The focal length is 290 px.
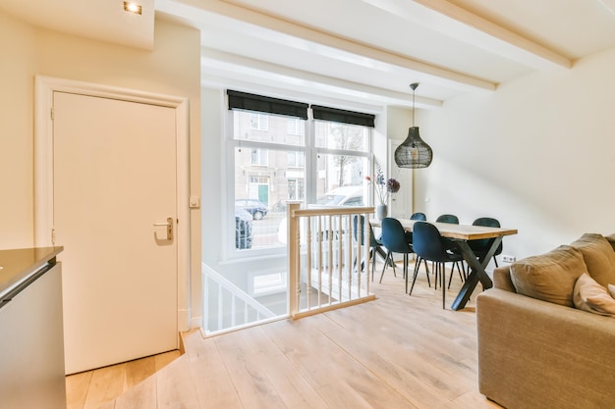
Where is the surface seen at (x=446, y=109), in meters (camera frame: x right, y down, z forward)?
(2.23, -1.53, 4.67)

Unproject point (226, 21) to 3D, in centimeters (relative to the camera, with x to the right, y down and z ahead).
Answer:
(-64, -145, 229)

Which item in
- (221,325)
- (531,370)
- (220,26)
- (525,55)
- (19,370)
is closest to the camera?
(19,370)

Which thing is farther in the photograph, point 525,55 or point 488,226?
point 488,226

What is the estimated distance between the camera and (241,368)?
6.23 feet

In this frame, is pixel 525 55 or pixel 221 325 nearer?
pixel 525 55

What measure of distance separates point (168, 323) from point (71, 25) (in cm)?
226

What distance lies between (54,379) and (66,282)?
1.00 m

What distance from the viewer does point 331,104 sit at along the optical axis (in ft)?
15.1

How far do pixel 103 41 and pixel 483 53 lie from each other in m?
3.60

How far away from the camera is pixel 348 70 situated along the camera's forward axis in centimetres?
356

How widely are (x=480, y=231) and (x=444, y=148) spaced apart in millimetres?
2253

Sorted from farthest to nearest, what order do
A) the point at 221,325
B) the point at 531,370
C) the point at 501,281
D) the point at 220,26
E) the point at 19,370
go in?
the point at 221,325 > the point at 220,26 > the point at 501,281 > the point at 531,370 > the point at 19,370

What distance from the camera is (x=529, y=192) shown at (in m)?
3.69

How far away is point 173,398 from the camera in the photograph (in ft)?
5.44

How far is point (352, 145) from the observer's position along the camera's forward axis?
16.5ft

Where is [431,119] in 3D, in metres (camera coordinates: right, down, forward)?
(2.10, -1.45, 4.92)

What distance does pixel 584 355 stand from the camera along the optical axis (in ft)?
4.19

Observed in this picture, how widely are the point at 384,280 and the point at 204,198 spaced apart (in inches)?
102

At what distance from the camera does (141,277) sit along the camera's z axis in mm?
2271

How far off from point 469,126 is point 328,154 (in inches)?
84.6

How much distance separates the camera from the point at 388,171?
4.92 meters
